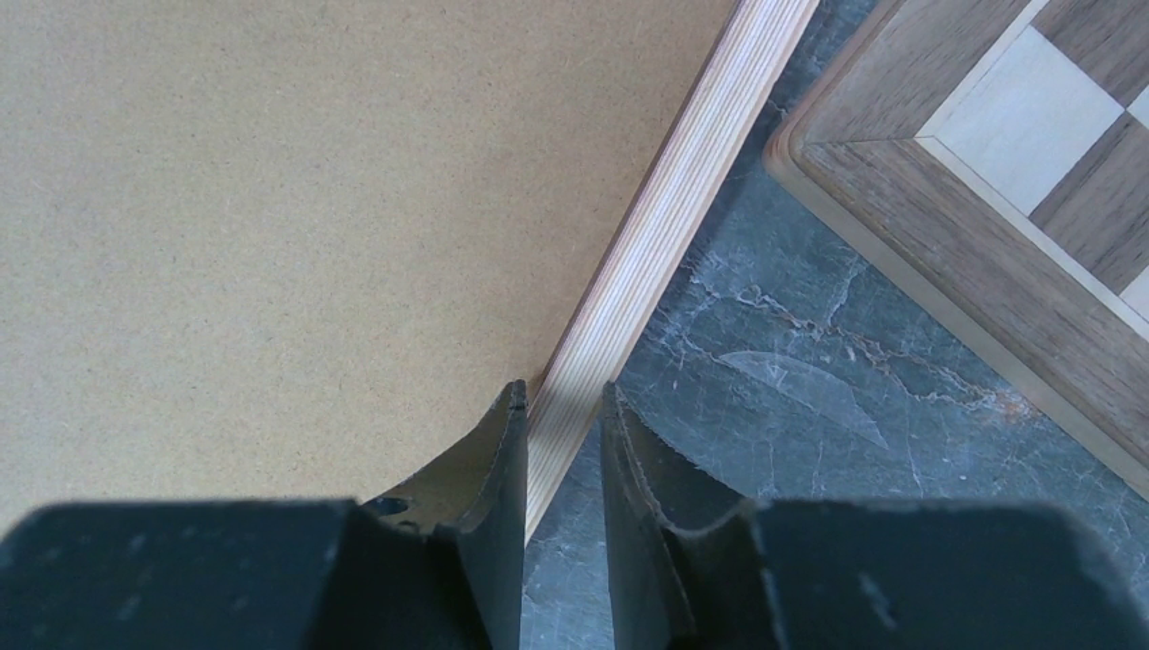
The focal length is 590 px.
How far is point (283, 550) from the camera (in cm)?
3.2
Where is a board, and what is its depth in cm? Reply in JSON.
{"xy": [959, 148], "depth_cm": 13.3}
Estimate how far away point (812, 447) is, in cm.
17.1
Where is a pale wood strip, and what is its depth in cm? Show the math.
Location: (609, 337)
Opposite edges: (616, 239), (673, 270)
Size in the image = √((673 - 616)² + (270 - 239)²) = 65 px
Actual size ≈ 1.7 cm
Distance = focal length · actual size / size in the image = 590 · 1.7 / 65 = 15.4 cm
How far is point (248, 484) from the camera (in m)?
0.166
